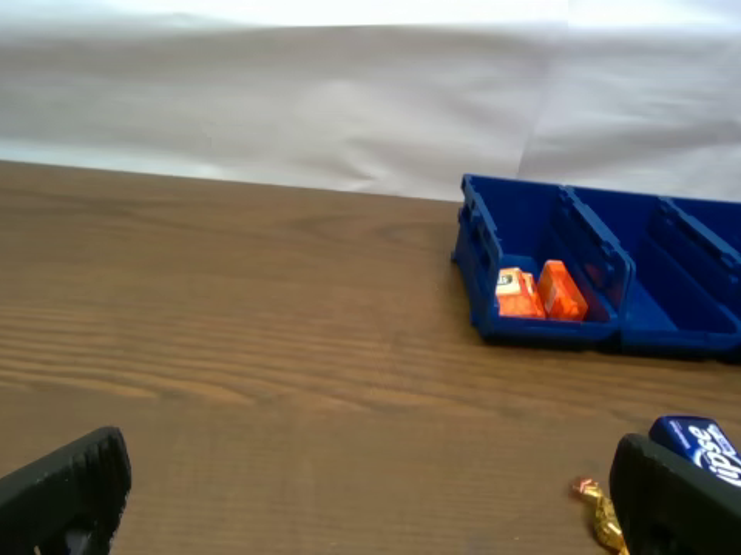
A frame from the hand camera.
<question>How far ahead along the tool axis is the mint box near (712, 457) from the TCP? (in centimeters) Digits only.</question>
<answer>15.5</answer>
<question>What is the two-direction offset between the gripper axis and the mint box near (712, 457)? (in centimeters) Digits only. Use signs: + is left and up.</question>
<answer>-19.6, -14.8</answer>
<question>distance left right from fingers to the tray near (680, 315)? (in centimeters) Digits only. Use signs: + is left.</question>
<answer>-25.9</answer>
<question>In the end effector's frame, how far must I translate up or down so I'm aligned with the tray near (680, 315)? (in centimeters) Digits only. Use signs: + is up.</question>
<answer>-14.8</answer>
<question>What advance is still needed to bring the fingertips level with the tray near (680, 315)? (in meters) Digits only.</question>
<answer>0.320</answer>
